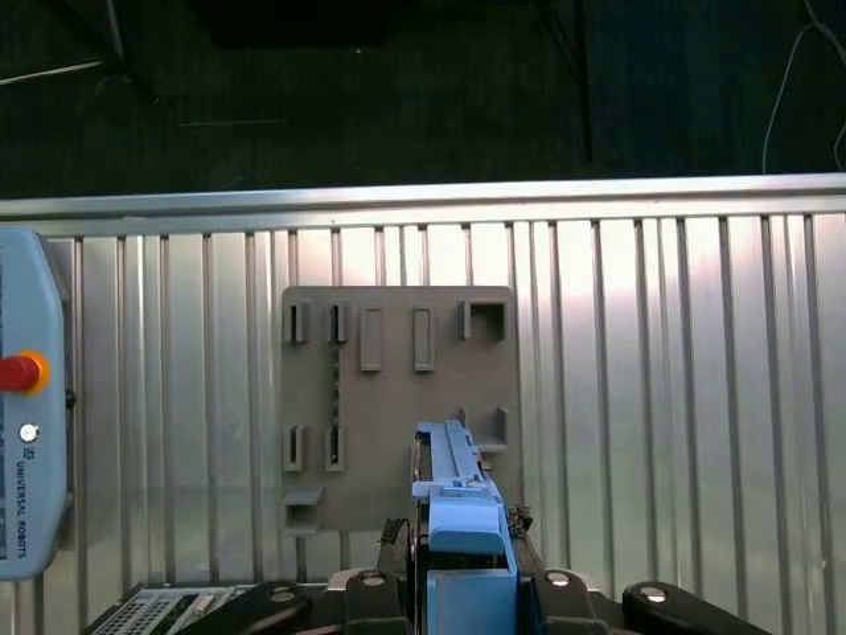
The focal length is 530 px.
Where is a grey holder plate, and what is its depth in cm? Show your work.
Pixel: (398, 397)
Endpoints: (279, 412), (519, 404)
Size in the image = √((519 - 279)² + (412 - 404)²) = 240 px
Actual size ≈ 21.4 cm
Distance = focal length × actual size / size in the image = 530 × 21.4 / 240 = 47.3 cm
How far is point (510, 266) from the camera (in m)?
0.481
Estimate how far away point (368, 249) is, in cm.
47.7
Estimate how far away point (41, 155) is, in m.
1.290
